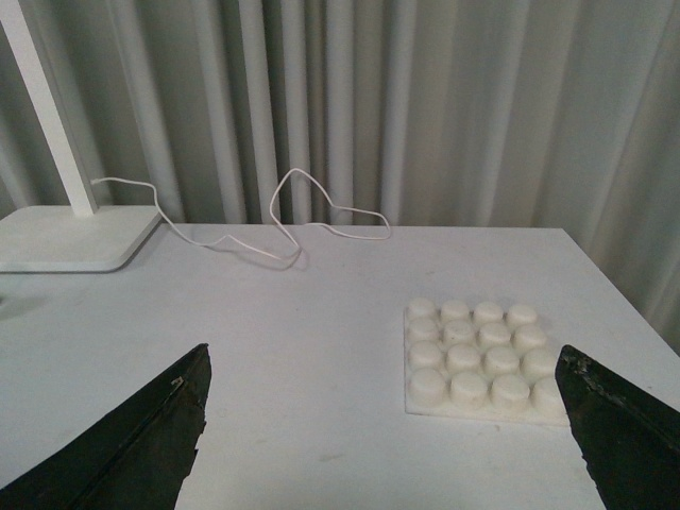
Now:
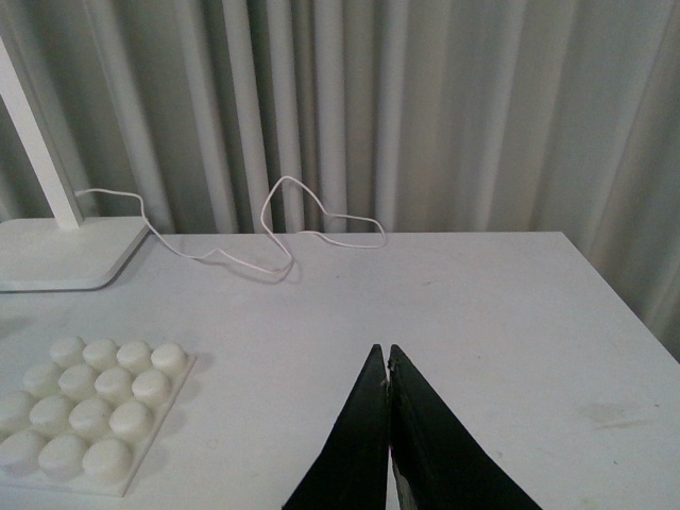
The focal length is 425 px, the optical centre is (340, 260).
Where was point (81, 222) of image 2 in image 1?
[96, 210]
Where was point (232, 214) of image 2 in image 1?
[241, 204]
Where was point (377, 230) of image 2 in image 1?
[382, 223]
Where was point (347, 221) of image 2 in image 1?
[354, 214]
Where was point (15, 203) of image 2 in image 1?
[32, 190]
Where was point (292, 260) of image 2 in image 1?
[300, 249]
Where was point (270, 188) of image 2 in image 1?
[279, 180]
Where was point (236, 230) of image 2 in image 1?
[245, 220]
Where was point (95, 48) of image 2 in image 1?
[114, 41]
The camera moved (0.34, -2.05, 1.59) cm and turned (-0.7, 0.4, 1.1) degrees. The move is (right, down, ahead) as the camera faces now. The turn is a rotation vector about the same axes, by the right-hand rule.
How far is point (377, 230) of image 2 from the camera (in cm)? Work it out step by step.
In image 1: (382, 223)
Lens distortion: small
Without the rotation = (382, 223) rotated by (0.7, -0.4, -1.1) degrees = (378, 217)
Shift in y = 217 - 230 = -13 px
Pixels from centre = 217 - 260 = -43 px
Depth = (focal length × move down - pixels from centre × move ahead) / shift = (425 × (-2.05) - (-43) × 1.59) / (-13) = (-871.25 - (-68.37)) / (-13) = -802.88 / (-13) = 61.8 cm
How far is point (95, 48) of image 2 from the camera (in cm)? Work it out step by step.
In image 1: (114, 41)
Lens distortion: small
Without the rotation = (114, 41) rotated by (0.7, -0.4, -1.1) degrees = (104, 38)
Shift in y = 38 - 48 = -10 px
Pixels from centre = 38 - 260 = -222 px
Depth = (focal length × move down - pixels from centre × move ahead) / shift = (425 × (-2.05) - (-222) × 1.59) / (-10) = (-871.25 - (-352.98)) / (-10) = -518.27 / (-10) = 51.8 cm
